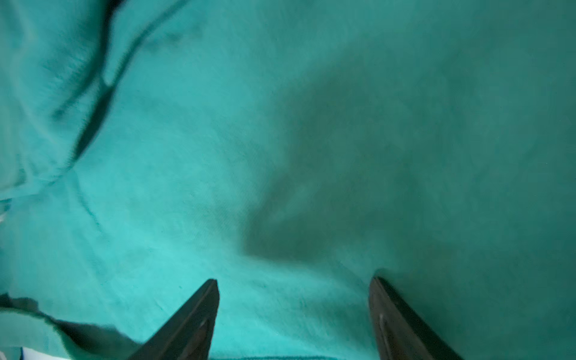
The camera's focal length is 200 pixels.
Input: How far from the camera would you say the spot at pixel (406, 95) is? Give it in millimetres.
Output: 75 millimetres.
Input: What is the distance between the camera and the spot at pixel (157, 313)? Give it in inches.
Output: 5.9 inches.
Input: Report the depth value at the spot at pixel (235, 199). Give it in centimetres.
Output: 10.7 centimetres.
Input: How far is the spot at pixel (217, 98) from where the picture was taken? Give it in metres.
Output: 0.098 metres.
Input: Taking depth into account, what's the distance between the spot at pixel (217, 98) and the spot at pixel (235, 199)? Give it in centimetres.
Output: 4.8 centimetres.
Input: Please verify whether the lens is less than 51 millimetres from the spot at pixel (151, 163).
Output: Nope.
